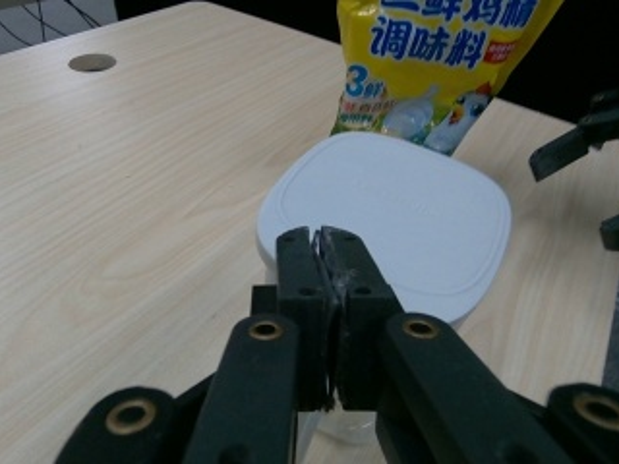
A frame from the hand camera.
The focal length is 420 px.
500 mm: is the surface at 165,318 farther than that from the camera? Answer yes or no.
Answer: no
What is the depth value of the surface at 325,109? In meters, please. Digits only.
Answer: 0.421
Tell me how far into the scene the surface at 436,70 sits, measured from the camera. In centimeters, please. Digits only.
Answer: 26.1
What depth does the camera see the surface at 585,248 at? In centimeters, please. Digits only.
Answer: 31.7
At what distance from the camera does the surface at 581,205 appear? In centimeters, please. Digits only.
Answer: 35.7
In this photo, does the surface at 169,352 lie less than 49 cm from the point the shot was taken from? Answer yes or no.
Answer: yes
